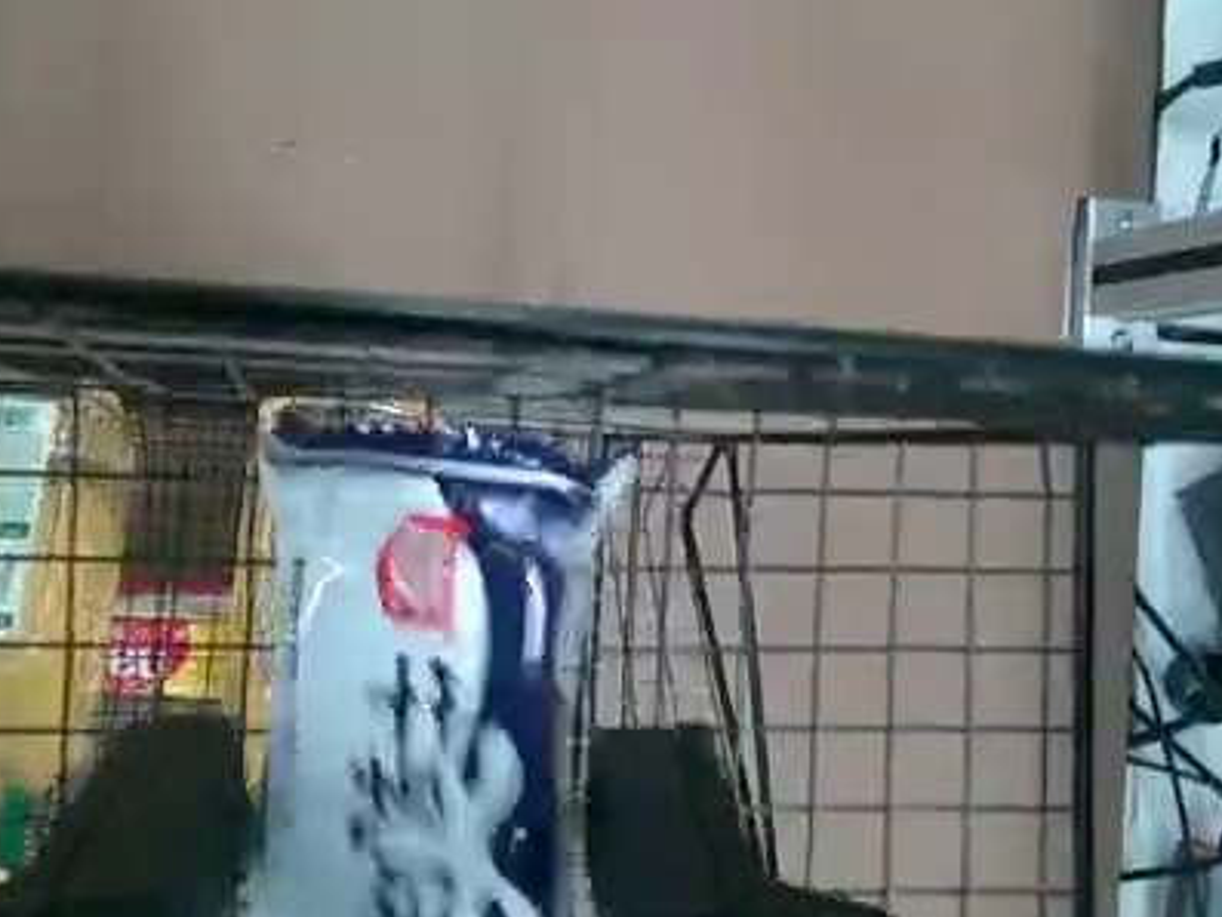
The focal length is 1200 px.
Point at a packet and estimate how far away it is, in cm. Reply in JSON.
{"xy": [407, 893], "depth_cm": 12.0}
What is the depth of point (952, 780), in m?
0.570
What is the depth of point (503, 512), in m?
0.120
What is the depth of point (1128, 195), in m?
0.592
